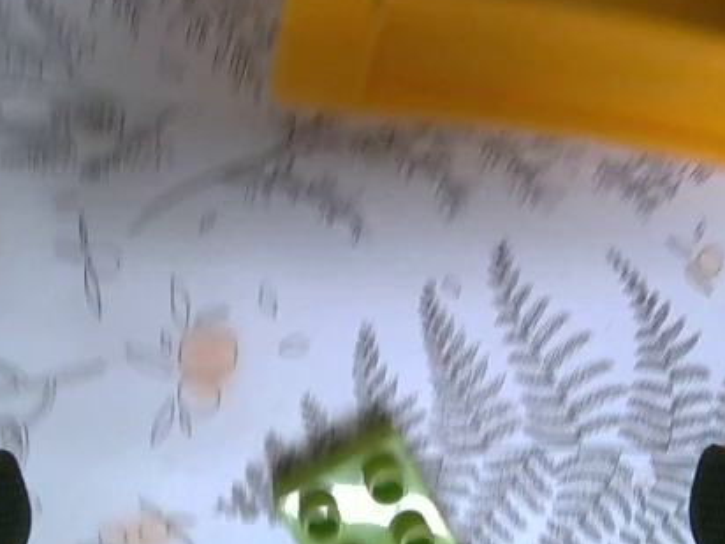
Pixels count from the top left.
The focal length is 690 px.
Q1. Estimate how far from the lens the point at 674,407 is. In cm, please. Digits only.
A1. 18.0

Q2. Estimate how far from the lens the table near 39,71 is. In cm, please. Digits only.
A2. 13.7

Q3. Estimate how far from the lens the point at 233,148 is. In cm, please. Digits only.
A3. 14.8

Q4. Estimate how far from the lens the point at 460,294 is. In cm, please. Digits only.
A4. 16.4

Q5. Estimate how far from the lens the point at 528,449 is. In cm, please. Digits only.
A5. 17.4

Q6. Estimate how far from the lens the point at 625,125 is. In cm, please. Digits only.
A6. 12.9

